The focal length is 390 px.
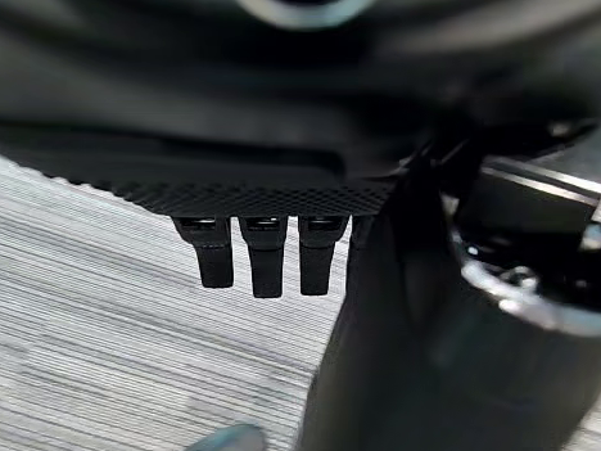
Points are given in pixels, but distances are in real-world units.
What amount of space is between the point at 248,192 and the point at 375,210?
33 mm

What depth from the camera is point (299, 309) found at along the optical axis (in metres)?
0.616

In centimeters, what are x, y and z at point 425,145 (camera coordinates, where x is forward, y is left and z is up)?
(6.7, -2.1, 1.3)

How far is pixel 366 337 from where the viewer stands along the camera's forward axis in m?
0.073

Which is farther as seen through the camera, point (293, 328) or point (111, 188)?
point (293, 328)

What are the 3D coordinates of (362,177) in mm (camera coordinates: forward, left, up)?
(76, -12, 9)

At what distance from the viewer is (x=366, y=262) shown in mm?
78

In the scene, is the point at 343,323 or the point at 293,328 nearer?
the point at 343,323

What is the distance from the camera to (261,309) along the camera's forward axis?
608mm

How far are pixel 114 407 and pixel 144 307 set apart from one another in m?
0.148

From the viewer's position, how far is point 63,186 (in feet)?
2.025

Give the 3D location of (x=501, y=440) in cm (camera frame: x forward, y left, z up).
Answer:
(6.2, -3.3, -3.5)

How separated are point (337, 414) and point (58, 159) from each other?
0.234 ft

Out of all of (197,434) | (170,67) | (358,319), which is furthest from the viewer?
(197,434)

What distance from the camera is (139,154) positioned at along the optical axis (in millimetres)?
66

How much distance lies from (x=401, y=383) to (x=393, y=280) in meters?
0.018

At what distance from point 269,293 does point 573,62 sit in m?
0.169

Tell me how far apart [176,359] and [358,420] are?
1.840 ft

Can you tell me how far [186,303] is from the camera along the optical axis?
598mm

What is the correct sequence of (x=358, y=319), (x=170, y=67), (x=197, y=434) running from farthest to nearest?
(x=197, y=434), (x=358, y=319), (x=170, y=67)

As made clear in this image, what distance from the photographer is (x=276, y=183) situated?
7.8cm

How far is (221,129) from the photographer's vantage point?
62 millimetres
